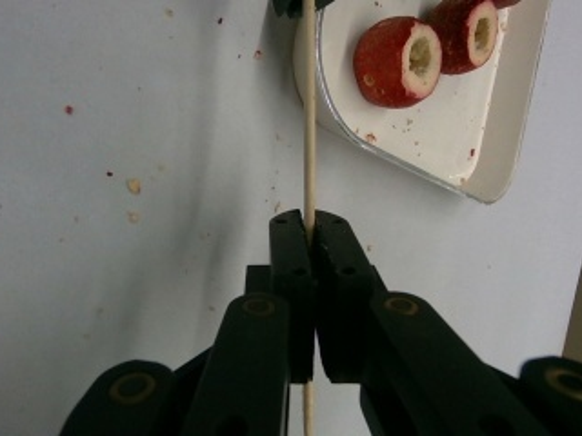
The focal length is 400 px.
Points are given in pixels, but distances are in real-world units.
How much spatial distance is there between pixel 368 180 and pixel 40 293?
12.1cm

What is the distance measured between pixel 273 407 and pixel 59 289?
69 mm

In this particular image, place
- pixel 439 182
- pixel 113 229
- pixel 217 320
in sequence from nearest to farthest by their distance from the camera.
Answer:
pixel 113 229 → pixel 217 320 → pixel 439 182

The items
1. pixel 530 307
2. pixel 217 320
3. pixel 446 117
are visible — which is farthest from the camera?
pixel 530 307

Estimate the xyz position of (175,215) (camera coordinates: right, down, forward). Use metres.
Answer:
(-0.032, -0.001, 0.109)

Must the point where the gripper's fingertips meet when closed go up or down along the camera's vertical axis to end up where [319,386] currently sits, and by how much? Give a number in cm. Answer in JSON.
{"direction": "down", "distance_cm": 5.9}

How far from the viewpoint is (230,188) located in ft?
0.393

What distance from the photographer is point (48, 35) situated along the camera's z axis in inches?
3.31

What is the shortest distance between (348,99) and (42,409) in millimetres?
132

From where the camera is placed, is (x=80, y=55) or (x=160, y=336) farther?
(x=160, y=336)

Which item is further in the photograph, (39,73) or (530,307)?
(530,307)

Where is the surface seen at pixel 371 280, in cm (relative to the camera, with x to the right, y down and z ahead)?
(1.5, 1.2, 7.4)

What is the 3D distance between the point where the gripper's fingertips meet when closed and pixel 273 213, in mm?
24

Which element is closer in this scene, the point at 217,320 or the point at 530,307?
the point at 217,320

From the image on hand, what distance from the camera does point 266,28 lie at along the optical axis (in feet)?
0.398

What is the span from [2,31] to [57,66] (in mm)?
11

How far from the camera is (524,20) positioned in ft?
0.701

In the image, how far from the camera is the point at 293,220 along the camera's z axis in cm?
9.5

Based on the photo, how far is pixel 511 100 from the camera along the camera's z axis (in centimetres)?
21.2

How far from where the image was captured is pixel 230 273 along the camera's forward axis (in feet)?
0.406

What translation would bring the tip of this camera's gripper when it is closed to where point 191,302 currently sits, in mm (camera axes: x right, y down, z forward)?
(-33, 17, 3)

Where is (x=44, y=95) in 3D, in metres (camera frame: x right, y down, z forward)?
(-0.055, -0.027, 0.085)

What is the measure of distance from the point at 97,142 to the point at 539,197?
0.973ft

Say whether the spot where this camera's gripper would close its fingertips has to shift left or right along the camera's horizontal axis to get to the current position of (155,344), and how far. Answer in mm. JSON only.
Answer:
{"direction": "left", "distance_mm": 42}

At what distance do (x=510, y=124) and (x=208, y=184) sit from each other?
17.3cm

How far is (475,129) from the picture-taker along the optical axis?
0.210 metres

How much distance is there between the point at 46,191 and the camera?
0.287 ft
